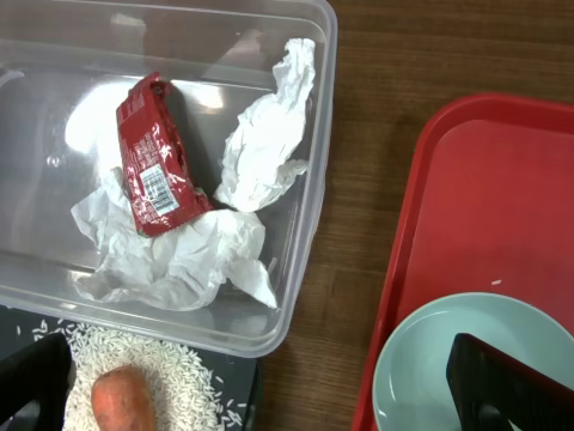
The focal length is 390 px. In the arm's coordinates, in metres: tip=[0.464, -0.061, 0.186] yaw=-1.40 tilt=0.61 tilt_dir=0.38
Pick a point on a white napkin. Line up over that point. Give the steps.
White napkin: pixel (258, 175)
Where the gripper would land: (288, 316)
Gap right in the image ≈ -0.024 m
Gap up in the image ≈ 0.083 m
Image right, in the arm's axes = (cos(yaw), sin(yaw)) = (cos(-1.40), sin(-1.40)) = (0.170, -0.985)
Image up, in the arm's axes = (-sin(yaw), cos(yaw)) = (0.985, 0.170)
Move = gap right × image right + gap up × image up = -0.024 × (0.170, -0.985) + 0.083 × (0.985, 0.170) = (0.078, 0.038) m
Goal = tip + move = (0.464, -0.061) + (0.078, 0.038) = (0.542, -0.023) m
Distance to move = √(0.078² + 0.038²) = 0.087 m
Already lined up (within 0.02 m)? 0.087 ≥ 0.02, so no
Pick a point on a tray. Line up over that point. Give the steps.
Tray: pixel (521, 220)
Where the gripper would land: (288, 316)
Gap right in the image ≈ 0.152 m
Gap up in the image ≈ 0.056 m
Image right, in the arm's axes = (cos(yaw), sin(yaw)) = (cos(-1.40), sin(-1.40)) = (0.170, -0.985)
Image up, in the arm's axes = (-sin(yaw), cos(yaw)) = (0.985, 0.170)
Move = gap right × image right + gap up × image up = 0.152 × (0.170, -0.985) + 0.056 × (0.985, 0.170) = (0.081, -0.140) m
Goal = tip + move = (0.464, -0.061) + (0.081, -0.140) = (0.545, -0.201) m
Distance to move = √(0.081² + (-0.140)²) = 0.162 m
Already lined up (within 0.02 m)? 0.162 ≥ 0.02, so no
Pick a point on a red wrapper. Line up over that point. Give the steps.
Red wrapper: pixel (169, 202)
Where the gripper would land: (288, 316)
Gap right in the image ≈ -0.086 m
Gap up in the image ≈ 0.067 m
Image right, in the arm's axes = (cos(yaw), sin(yaw)) = (cos(-1.40), sin(-1.40)) = (0.170, -0.985)
Image up, in the arm's axes = (-sin(yaw), cos(yaw)) = (0.985, 0.170)
Move = gap right × image right + gap up × image up = -0.086 × (0.170, -0.985) + 0.067 × (0.985, 0.170) = (0.051, 0.096) m
Goal = tip + move = (0.464, -0.061) + (0.051, 0.096) = (0.515, 0.035) m
Distance to move = √(0.051² + 0.096²) = 0.109 m
Already lined up (within 0.02 m)? 0.109 ≥ 0.02, so no
